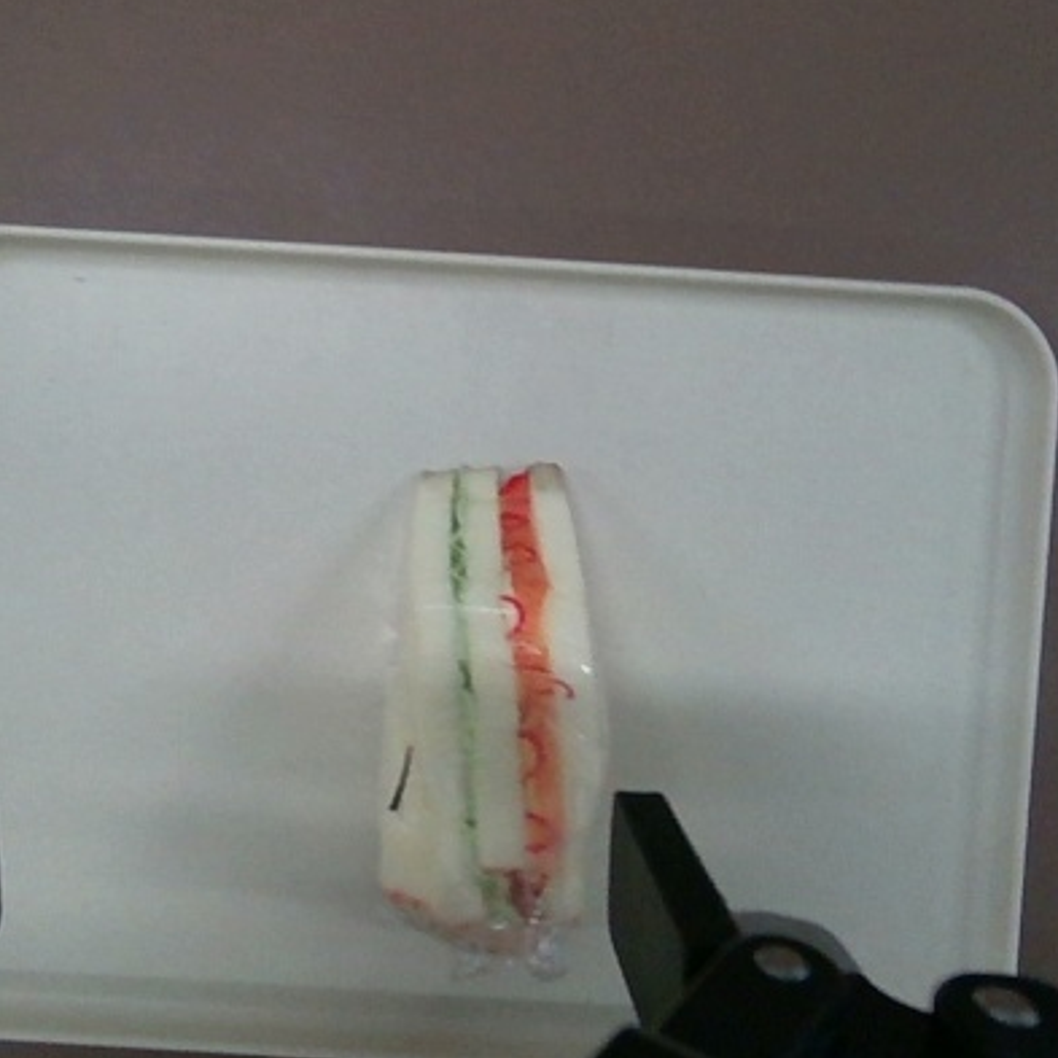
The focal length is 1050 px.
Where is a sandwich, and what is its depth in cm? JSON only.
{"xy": [491, 701], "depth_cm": 30.4}
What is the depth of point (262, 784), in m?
0.351
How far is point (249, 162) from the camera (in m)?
0.350
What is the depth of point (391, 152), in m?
0.350
